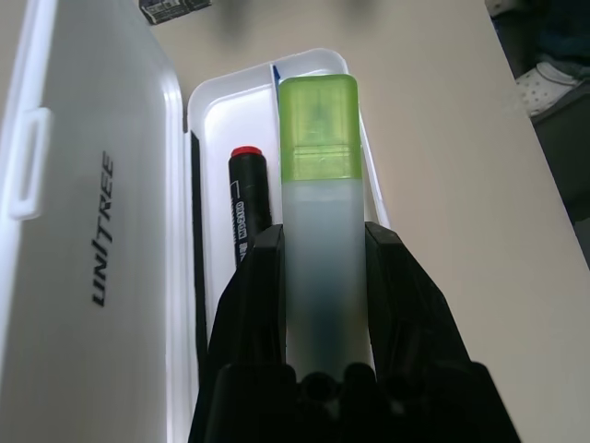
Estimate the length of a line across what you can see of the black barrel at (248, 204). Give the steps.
True size: about 1.6 cm
Edge pixels: (232, 206), (268, 203)
Size in pixels = sqrt((268 - 232)^2 + (206 - 203)^2) = 36 px
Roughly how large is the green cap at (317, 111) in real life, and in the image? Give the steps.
True size: about 3.2 cm
Edge pixels: (316, 76), (321, 178)
Size in pixels = sqrt((321 - 316)^2 + (178 - 76)^2) = 102 px
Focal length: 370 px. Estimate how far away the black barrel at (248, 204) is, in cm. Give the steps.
Distance from the camera = focal length * true size / size in pixels = 370 * 1.6 / 36 = 16.4 cm
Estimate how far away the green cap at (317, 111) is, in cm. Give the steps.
Distance from the camera = focal length * true size / size in pixels = 370 * 3.2 / 102 = 11.6 cm
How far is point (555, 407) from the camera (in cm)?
13.0
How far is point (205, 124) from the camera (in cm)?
20.1
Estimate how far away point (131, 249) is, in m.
0.127
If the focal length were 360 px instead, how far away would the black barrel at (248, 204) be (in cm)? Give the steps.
Distance from the camera = focal length * true size / size in pixels = 360 * 1.6 / 36 = 16.0 cm
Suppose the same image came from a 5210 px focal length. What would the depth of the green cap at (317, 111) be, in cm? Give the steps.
Distance from the camera = focal length * true size / size in pixels = 5210 * 3.2 / 102 = 163.5 cm
